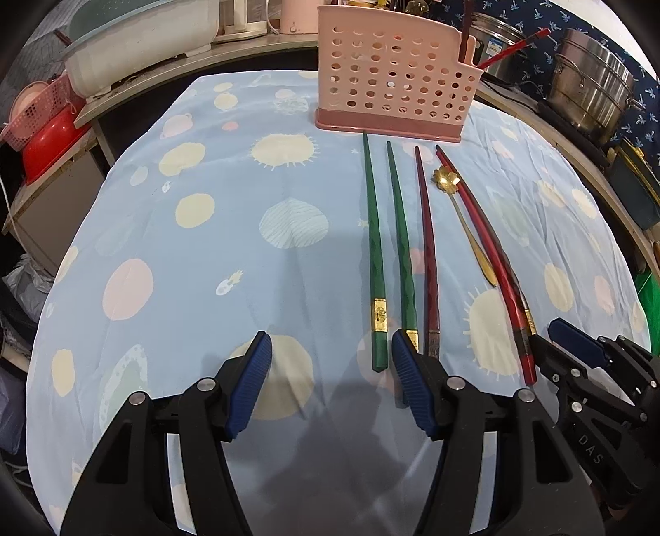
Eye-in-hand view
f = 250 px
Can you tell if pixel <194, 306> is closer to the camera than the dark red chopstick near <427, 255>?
yes
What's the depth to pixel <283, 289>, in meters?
It's about 0.145 meters away.
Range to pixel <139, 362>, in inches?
Pixel <139, 362> sits about 4.2 inches away.
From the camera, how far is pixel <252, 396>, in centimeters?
Roughly 8.6 centimeters from the viewpoint.
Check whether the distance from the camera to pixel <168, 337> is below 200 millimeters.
yes
